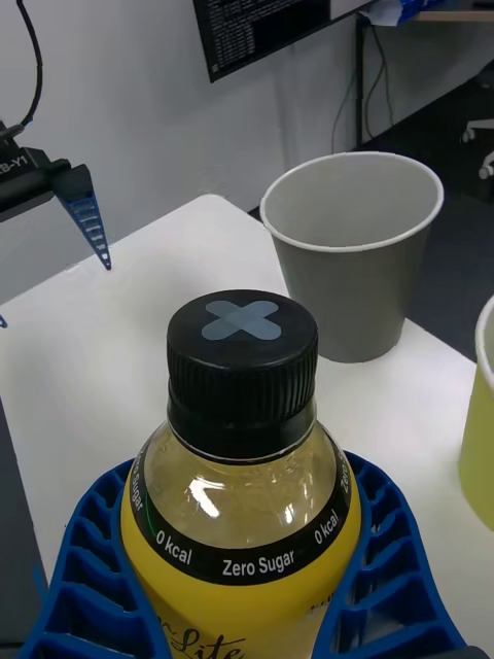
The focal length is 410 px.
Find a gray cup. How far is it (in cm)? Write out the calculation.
Pixel: (350, 291)
Edges: (264, 225), (416, 273)
Size in pixels = √((416 − 264)² + (273 − 225)²) = 159 px
Actual size ≈ 18.7 cm
Distance = focal length × actual size ÷ size in pixels = 410 × 18.7 ÷ 159 = 48.2 cm
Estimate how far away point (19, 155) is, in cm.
35.1
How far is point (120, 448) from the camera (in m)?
0.58
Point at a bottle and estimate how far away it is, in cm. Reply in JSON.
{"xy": [241, 518], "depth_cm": 10.0}
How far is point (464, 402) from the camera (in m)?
0.52
